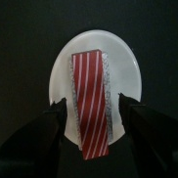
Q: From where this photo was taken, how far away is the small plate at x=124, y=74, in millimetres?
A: roughly 218 millimetres
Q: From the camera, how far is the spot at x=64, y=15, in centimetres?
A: roughly 20.2 centimetres
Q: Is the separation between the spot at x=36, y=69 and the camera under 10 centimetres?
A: no
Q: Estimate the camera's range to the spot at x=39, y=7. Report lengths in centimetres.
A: roughly 19.8 centimetres
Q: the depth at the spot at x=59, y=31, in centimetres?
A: roughly 20.5 centimetres
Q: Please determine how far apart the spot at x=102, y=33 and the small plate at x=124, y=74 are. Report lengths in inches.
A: roughly 2.1 inches
